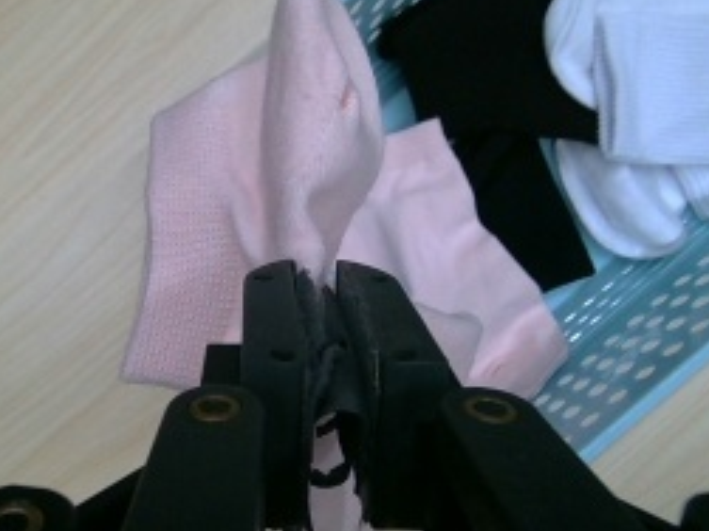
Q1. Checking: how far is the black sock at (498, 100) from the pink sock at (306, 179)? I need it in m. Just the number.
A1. 0.224

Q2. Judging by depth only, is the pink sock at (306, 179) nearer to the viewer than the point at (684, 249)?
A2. Yes

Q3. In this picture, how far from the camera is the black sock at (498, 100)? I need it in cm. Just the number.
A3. 32.2

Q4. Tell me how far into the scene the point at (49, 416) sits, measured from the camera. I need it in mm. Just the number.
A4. 320

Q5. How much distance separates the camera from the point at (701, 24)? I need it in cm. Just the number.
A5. 32.4

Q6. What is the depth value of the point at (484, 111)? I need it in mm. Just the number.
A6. 322

